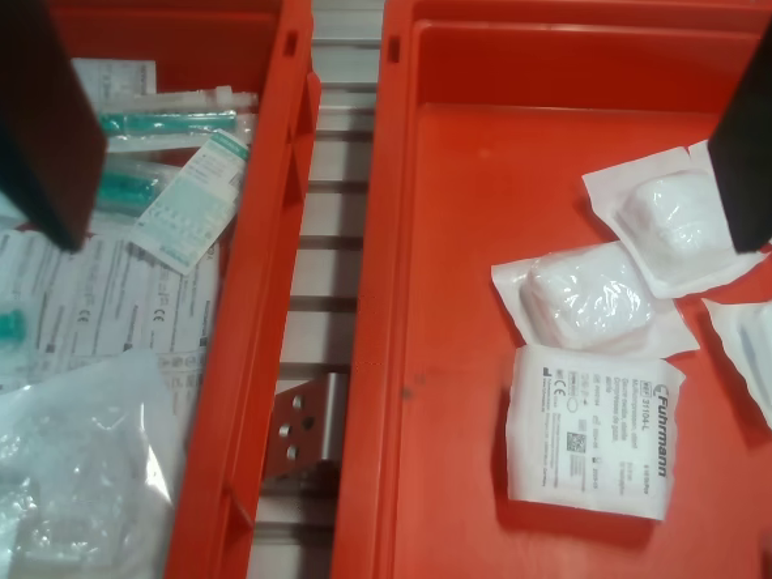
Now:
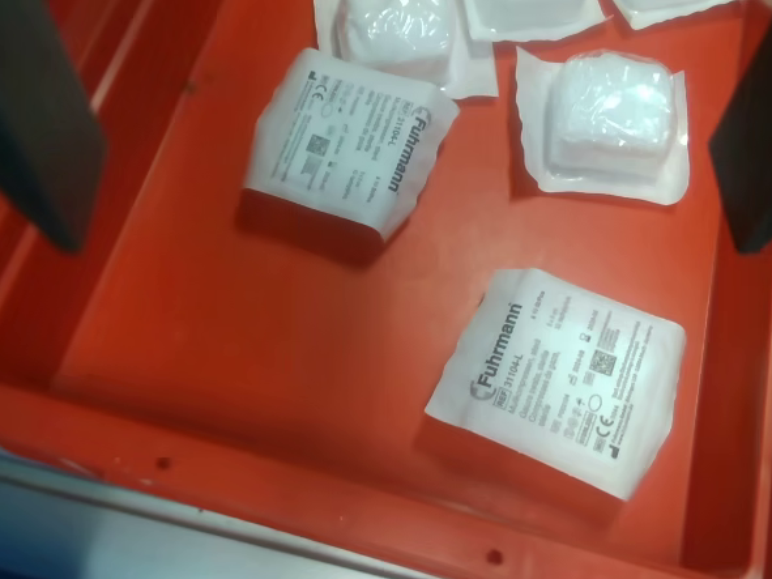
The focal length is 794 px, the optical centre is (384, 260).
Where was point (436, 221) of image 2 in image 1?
[690, 488]
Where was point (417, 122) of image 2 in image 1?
[660, 400]
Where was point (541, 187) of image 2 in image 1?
out of view
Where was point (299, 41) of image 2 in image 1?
[492, 325]
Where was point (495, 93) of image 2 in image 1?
[697, 346]
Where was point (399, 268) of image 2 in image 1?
[673, 546]
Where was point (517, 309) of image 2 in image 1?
out of view
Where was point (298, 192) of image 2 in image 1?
[574, 496]
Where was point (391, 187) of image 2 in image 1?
[660, 473]
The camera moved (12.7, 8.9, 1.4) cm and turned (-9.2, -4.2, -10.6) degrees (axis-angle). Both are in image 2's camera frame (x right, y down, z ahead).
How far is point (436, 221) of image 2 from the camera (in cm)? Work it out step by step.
Match in image 1: (690, 488)
Lens distortion: small
With the camera's turn undone = (690, 488) rotated by (9.2, 4.2, 10.6) degrees = (710, 417)
Parallax in x = 710 − 436 = 274 px
Pixels from centre = 710 − 384 = 326 px
Depth = (focal length × move right − pixels from centre × move ahead) / parallax = (794 × 12.7 − 326 × 1.4) / 274 = (10083.8 − 456.4) / 274 = 9627.4 / 274 = 35.1 cm
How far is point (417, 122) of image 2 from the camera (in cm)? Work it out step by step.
Match in image 1: (660, 400)
Lens distortion: small
With the camera's turn undone = (660, 400) rotated by (9.2, 4.2, 10.6) degrees = (701, 328)
Parallax in x = 701 − 417 = 284 px
Pixels from centre = 701 − 384 = 317 px
Depth = (focal length × move right − pixels from centre × move ahead) / parallax = (794 × 12.7 − 317 × 1.4) / 284 = (10083.8 − 443.8) / 284 = 9640 / 284 = 33.9 cm
